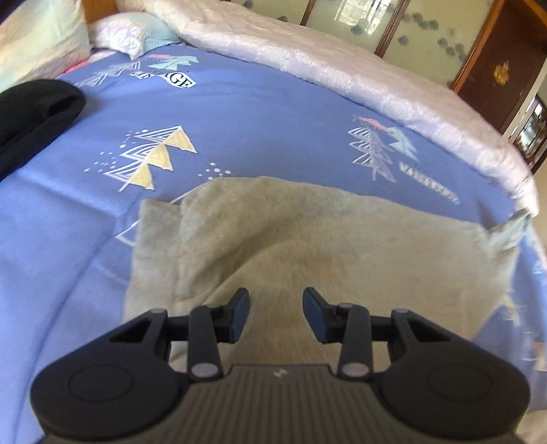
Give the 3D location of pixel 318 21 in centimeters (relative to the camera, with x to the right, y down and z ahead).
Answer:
(28.0, -155.1, 135.2)

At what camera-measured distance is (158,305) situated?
0.523ft

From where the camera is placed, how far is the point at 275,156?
1.040ft

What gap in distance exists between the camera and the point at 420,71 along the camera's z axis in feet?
4.585

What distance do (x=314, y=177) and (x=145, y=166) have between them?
20.2 centimetres

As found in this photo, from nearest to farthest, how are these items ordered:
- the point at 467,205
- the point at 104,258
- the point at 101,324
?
the point at 101,324, the point at 104,258, the point at 467,205

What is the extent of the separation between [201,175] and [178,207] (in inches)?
2.34

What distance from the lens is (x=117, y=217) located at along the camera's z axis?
19.3cm

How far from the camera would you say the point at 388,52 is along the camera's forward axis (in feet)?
4.527

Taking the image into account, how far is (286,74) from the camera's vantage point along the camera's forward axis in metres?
0.586

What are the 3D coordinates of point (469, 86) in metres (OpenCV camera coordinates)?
(1.587, -1.234, 1.402)

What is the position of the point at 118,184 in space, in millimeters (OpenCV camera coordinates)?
(-163, -50, 215)

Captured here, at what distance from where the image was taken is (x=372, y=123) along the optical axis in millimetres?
532

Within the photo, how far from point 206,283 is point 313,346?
0.301ft

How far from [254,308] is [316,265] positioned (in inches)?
2.74

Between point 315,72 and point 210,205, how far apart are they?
57.5 cm

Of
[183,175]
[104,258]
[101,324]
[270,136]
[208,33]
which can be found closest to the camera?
[101,324]

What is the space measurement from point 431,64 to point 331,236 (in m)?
1.983

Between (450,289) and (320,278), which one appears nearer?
(320,278)

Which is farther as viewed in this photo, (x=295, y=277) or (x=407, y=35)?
(x=407, y=35)

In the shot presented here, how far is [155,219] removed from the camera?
0.194 meters

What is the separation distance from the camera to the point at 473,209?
0.440m
